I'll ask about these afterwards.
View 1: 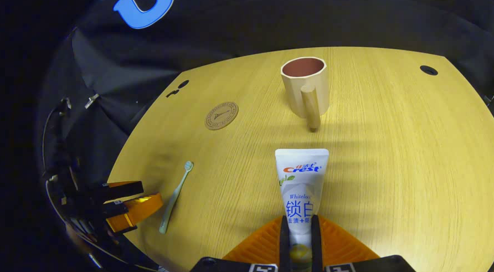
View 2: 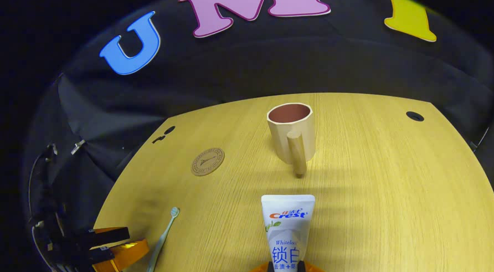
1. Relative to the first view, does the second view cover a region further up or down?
Up
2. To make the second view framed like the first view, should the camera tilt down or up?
Down
